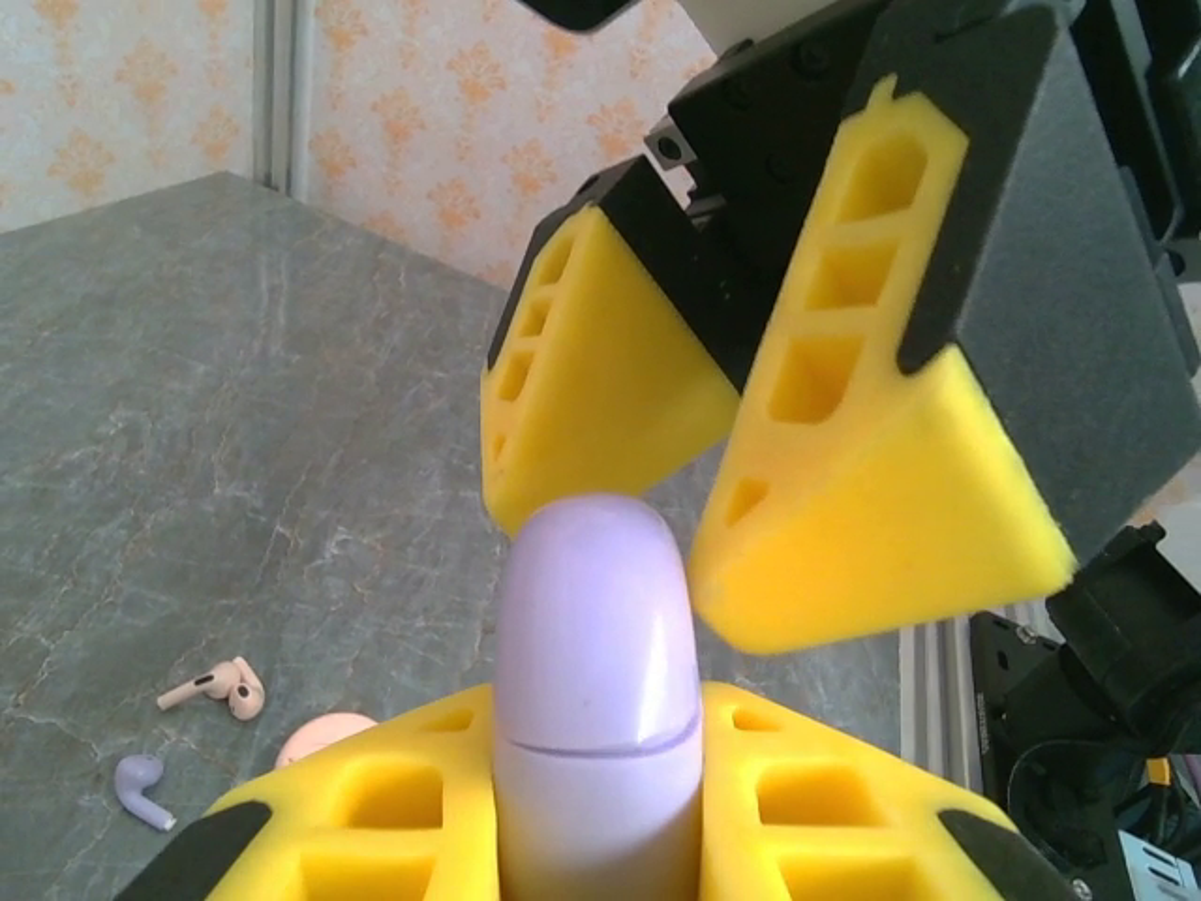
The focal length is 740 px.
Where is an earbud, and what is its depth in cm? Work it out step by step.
Position in the image: (139, 770)
Edge pixels: (133, 755), (150, 825)
Size in pixels = sqrt((150 - 133)^2 + (825 - 755)^2) = 72 px
Real size: about 2.7 cm
Depth = focal length * real size / size in pixels = 740 * 2.7 / 72 = 27.8 cm
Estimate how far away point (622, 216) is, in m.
0.140
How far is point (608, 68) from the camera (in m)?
0.624
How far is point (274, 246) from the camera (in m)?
0.640
